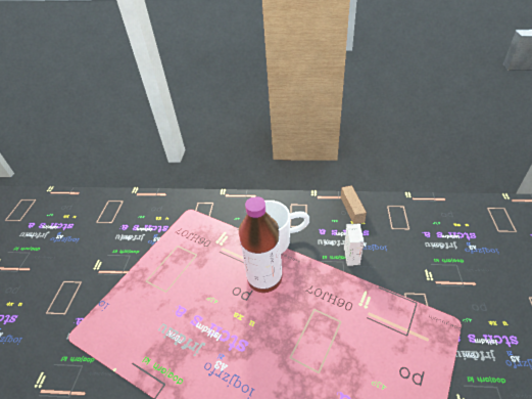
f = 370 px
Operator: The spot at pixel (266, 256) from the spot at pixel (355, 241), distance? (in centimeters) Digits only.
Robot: 16.6
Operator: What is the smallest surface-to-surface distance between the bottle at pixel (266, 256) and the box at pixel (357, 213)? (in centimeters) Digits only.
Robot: 18.4
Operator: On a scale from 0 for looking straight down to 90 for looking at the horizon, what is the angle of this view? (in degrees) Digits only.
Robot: 44
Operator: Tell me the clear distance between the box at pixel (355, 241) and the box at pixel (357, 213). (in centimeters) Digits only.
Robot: 5.7
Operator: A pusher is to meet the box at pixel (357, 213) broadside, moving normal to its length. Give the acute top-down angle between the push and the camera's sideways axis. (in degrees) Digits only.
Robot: 7
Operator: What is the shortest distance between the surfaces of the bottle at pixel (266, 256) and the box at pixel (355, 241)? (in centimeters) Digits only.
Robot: 12.3
